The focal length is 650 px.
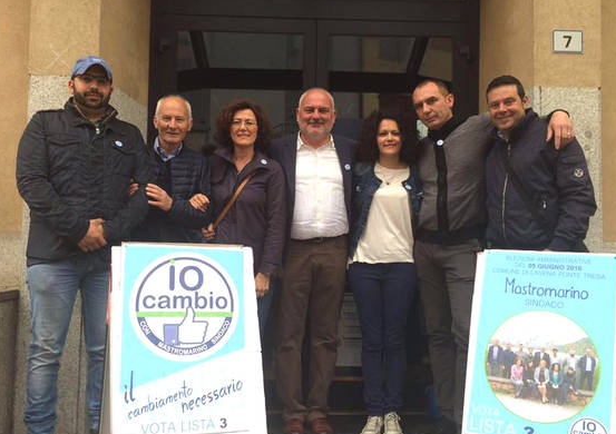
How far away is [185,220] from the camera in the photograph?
3.45 metres

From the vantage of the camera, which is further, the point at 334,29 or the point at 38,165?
the point at 334,29

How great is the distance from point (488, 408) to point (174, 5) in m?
3.54

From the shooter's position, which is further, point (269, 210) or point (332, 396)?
point (332, 396)

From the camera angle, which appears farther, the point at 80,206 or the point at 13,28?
the point at 13,28

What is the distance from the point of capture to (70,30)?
393cm

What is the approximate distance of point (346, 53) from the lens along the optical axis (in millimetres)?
4772

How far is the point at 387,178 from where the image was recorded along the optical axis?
12.3 ft

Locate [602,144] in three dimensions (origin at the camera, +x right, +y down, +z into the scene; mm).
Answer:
(1953, -484, 4296)

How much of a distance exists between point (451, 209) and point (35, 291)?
7.21 ft

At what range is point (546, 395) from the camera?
2.68 m

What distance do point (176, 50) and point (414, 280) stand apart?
2468 mm

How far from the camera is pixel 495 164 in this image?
3.39 meters

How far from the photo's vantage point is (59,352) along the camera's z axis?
333 centimetres

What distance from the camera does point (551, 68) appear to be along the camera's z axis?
3.93 m

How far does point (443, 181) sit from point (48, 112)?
2121 mm

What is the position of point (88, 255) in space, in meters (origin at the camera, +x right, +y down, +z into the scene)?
(-1.11, 0.19, 3.31)

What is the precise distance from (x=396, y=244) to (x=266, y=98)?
1.68 m

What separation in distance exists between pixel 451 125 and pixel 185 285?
5.93 feet

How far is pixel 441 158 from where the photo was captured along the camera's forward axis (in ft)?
11.9

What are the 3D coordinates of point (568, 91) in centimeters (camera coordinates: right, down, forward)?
(159, -76, 394)
